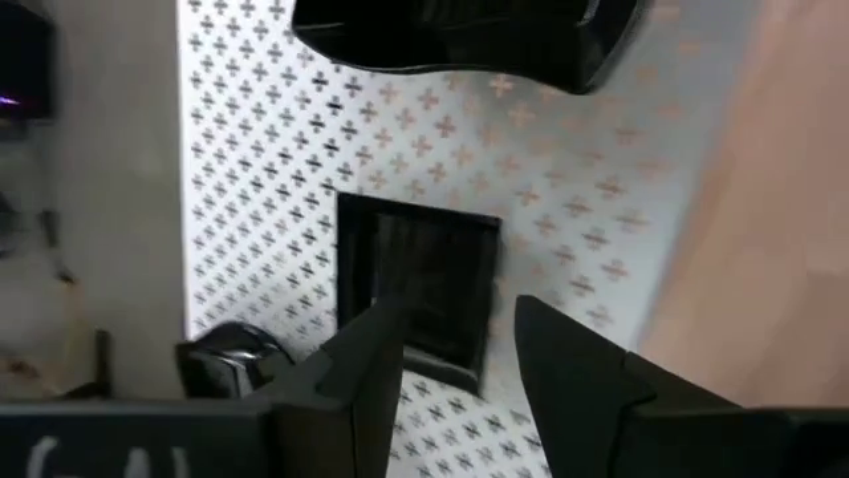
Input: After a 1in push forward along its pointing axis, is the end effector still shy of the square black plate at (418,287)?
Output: Yes.
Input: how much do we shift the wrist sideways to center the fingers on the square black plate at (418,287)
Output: Left 0.5in.
